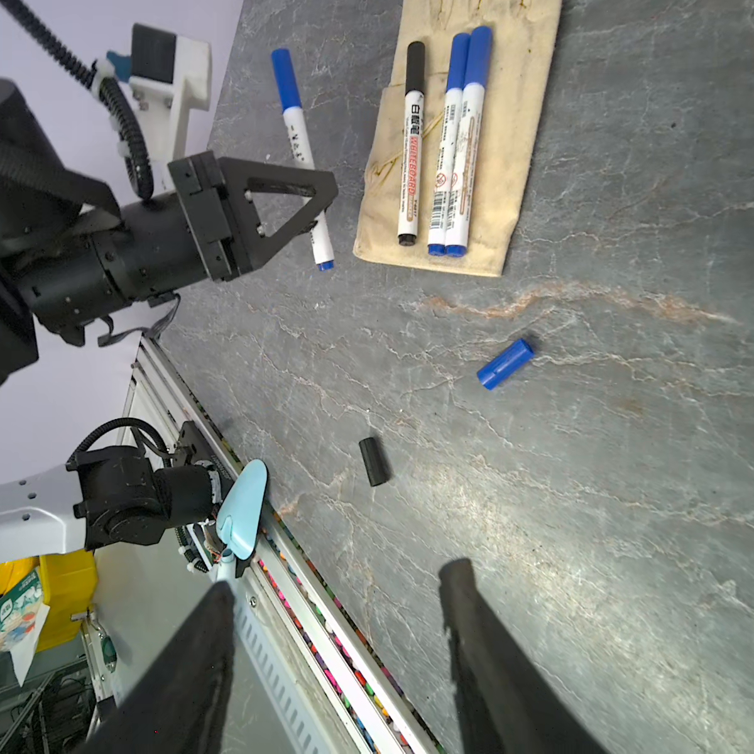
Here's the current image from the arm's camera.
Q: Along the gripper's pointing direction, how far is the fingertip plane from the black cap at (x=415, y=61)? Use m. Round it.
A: 0.31
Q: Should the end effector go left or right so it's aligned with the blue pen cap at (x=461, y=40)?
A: right
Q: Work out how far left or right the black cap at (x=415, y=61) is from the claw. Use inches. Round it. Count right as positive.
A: 2
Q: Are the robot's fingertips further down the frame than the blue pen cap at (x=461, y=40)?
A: yes
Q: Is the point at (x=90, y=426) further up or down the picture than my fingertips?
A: up
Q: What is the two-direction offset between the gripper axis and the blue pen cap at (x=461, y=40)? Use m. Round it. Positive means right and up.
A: [0.08, 0.14]
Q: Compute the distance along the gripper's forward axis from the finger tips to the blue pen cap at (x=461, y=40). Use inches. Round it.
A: 11
